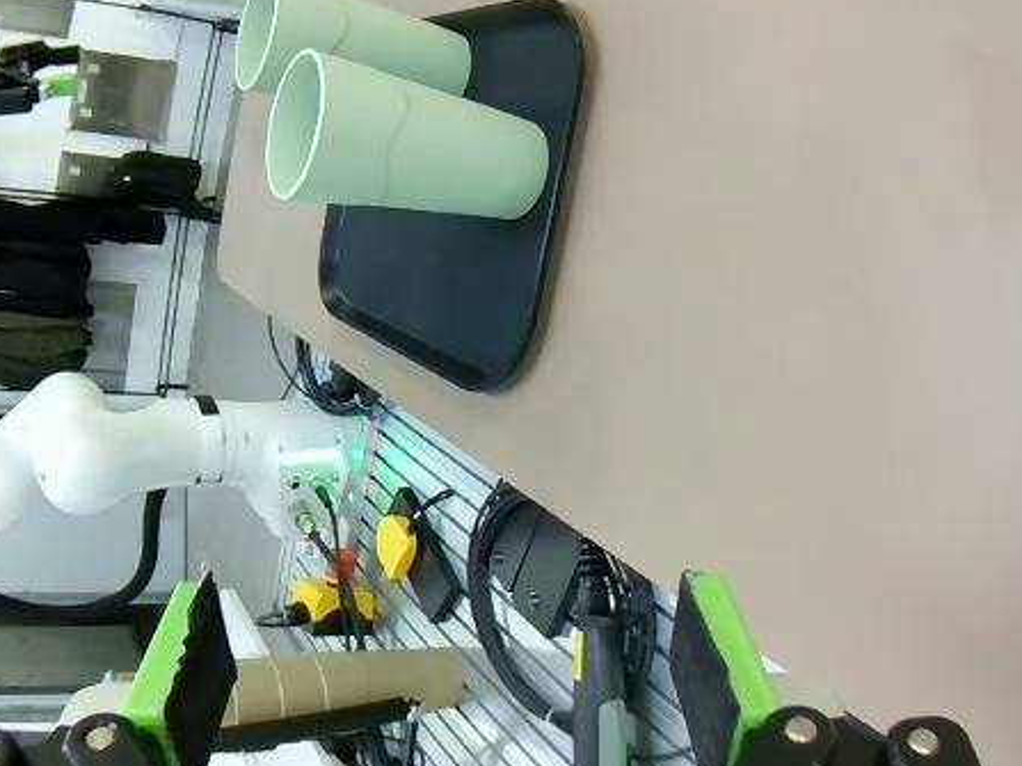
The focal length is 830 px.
- Farther one, the black tray at <442, 289> or the cup at <362, 136>?
- the black tray
- Estimate the cup at <362, 136>'s real width, not how big it looks in the image. (in mm)
- 74mm
- Compute the real length of the cup at <362, 136>. (in mm)
- 173mm
